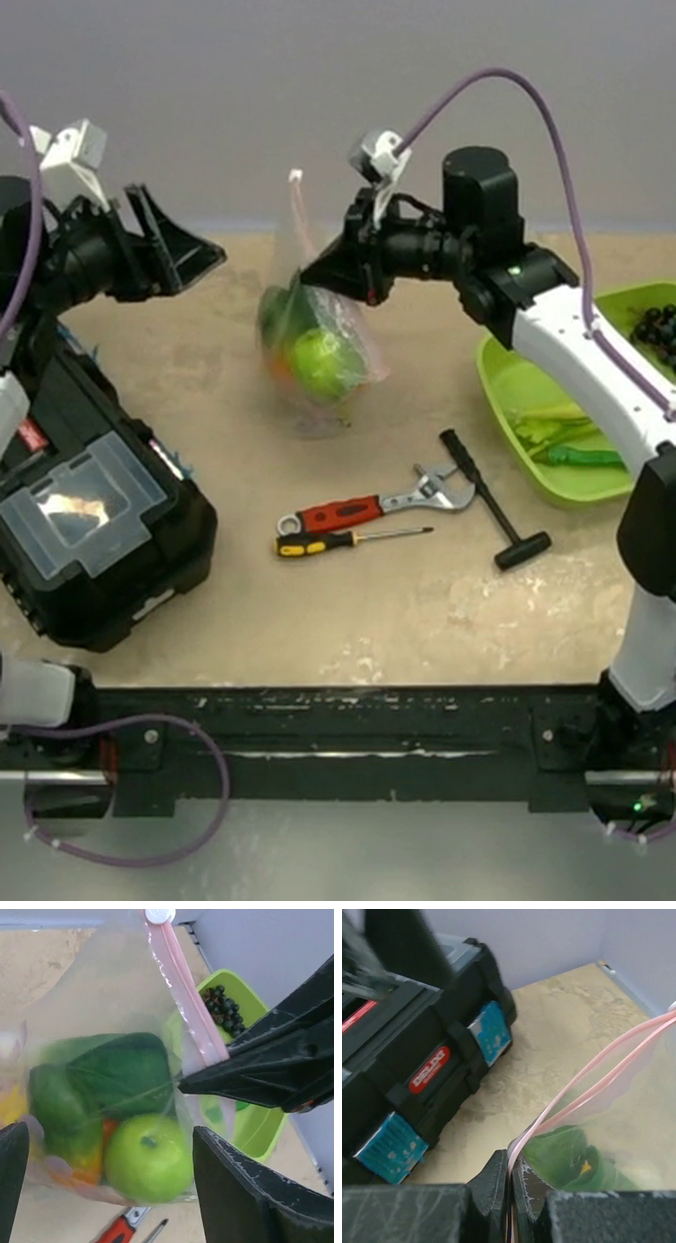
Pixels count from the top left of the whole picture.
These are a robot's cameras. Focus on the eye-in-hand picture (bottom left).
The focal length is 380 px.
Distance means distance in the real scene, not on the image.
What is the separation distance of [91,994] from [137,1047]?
2.17 inches

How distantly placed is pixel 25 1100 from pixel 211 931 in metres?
0.773

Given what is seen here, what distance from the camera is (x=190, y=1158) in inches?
11.47

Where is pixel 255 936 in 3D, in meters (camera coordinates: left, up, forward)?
(-0.199, 0.318, 0.871)

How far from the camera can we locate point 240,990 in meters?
0.802

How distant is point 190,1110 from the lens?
26.6 cm

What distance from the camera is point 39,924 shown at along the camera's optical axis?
607mm

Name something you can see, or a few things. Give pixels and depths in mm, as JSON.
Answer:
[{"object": "green apple", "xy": [150, 1156], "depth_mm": 283}, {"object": "green leaf", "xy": [115, 1074], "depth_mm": 270}]

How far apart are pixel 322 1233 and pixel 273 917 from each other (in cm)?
88.6

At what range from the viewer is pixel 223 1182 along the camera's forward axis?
0.340 feet

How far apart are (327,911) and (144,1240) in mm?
699

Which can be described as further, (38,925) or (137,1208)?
(38,925)

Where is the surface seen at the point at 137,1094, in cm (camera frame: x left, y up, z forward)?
(2.2, -1.3, 27.1)

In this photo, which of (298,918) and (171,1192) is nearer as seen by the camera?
(171,1192)

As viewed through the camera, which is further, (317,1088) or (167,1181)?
(167,1181)

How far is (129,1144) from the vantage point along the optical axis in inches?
11.20

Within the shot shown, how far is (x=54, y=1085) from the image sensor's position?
0.929 ft

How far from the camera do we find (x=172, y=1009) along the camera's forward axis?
0.235 meters
